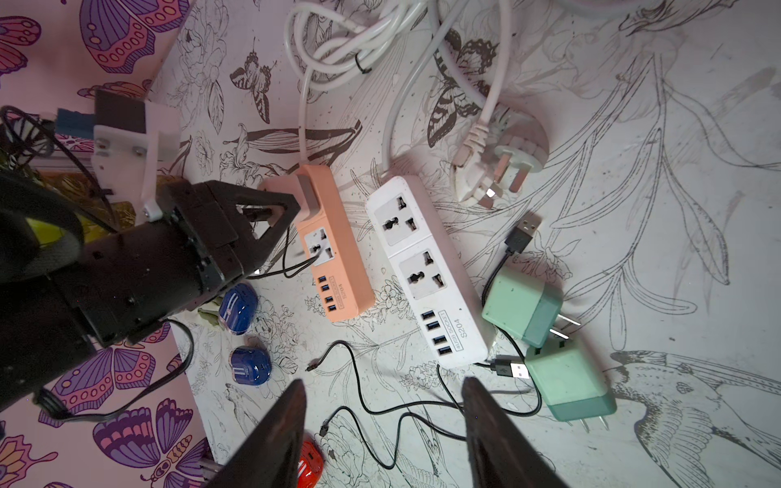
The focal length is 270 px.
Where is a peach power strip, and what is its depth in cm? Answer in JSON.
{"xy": [343, 285], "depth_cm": 28.7}
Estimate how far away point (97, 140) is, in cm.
17.6
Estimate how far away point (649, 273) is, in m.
0.182
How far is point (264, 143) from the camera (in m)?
0.360
